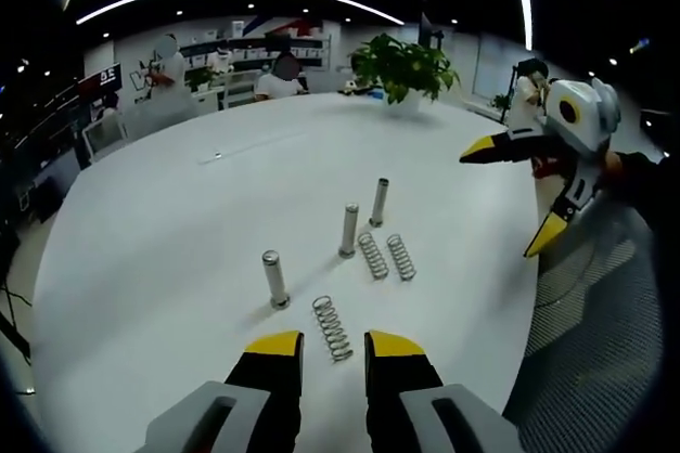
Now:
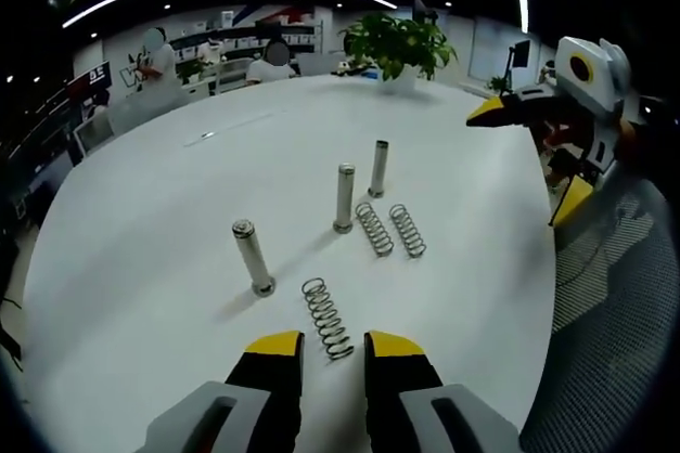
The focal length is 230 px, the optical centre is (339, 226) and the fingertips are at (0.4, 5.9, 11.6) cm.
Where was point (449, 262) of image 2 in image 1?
[436, 286]
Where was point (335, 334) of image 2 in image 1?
[339, 340]
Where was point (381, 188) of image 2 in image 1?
[380, 218]
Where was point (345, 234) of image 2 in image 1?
[348, 259]
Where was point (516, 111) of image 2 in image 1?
[506, 149]
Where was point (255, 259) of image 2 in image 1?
[277, 280]
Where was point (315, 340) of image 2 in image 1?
[322, 345]
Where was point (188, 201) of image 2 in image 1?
[204, 220]
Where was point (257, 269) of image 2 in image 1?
[277, 287]
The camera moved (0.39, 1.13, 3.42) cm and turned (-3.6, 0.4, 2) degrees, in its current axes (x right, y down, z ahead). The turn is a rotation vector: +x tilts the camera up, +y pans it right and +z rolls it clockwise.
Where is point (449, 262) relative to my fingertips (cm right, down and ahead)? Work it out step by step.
In image 1: (436, 286)
Lens distortion: small
Corrected for the turn = (436, 286) rotated by (3.6, -0.4, -2) degrees = (435, 267)
Parallax in x = 435 - 449 = -14 px
Pixels from centre = 435 - 339 = 96 px
Depth = (focal length × move right - pixels from centre × move ahead) / parallax = (230 × 0.39 - 96 × 3.42) / (-14) = (89.7 - 328.32) / (-14) = -238.62 / (-14) = 17.0 cm
Right of the camera ≈ 8.9 cm
Down from the camera ≈ 2.9 cm
Offset = (right, down, depth) - fingertips = (8.9, 2.9, 17.0) - (0.4, 5.9, 11.6) = (8.5, -3.0, 5.4) cm
Is that point where the fingertips would close? no
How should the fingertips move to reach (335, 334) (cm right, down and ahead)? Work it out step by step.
In image 1: (339, 340)
Lens distortion: too large to triangulate
Estimated depth ≈ 13.0 cm
Right of the camera ≈ -0.2 cm
Down from the camera ≈ 6.6 cm
Offset = (right, down, depth) - fingertips = (-0.2, 6.6, 13.0) - (0.4, 5.9, 11.6) = (-0.6, 0.7, 1.4) cm
Is that point where the fingertips would close? maybe
